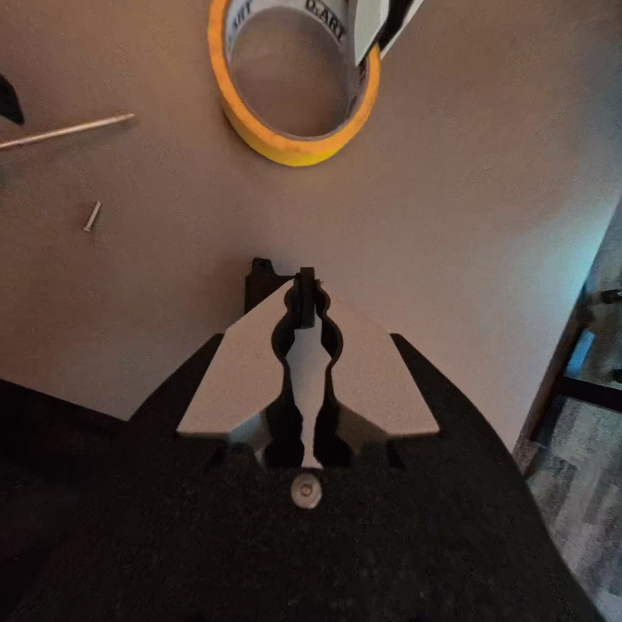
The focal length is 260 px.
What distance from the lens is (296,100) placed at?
7.08 inches

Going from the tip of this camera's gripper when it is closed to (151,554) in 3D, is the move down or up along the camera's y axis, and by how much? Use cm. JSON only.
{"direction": "down", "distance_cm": 5.4}

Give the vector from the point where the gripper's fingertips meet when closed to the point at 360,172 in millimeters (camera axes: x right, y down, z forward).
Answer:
(37, -88, 41)

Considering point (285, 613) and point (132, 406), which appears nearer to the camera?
point (285, 613)

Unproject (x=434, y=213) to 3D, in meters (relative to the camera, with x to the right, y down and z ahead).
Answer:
(0.099, -0.078, 0.209)

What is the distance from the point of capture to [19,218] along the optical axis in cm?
14.6

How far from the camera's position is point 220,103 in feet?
0.552

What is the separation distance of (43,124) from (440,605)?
249 mm

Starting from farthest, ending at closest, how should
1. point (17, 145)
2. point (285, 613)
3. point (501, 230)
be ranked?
1. point (501, 230)
2. point (17, 145)
3. point (285, 613)

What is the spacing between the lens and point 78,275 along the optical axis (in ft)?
0.504

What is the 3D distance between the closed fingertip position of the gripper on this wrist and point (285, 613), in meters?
0.129

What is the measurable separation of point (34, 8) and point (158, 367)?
21.1cm

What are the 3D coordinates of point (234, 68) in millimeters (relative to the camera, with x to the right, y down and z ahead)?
(-50, -158, 169)

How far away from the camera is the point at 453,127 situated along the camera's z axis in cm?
21.0

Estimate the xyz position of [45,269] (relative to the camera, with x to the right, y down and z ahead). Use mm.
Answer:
(-152, -24, 150)

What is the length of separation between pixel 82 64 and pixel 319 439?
10.88 inches

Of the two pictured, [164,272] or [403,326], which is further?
[403,326]

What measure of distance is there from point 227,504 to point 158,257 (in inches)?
6.18

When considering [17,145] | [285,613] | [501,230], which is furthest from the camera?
[501,230]

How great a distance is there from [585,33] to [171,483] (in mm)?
440

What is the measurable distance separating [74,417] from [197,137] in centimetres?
18.9

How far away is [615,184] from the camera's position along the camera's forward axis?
0.254 meters

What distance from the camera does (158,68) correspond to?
0.522 ft

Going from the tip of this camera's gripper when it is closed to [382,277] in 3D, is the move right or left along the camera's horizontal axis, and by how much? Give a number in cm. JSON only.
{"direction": "right", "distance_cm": 5.6}

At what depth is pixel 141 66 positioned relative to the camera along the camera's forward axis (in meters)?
0.157

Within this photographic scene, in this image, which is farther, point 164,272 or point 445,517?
point 164,272

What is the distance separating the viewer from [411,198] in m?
0.204
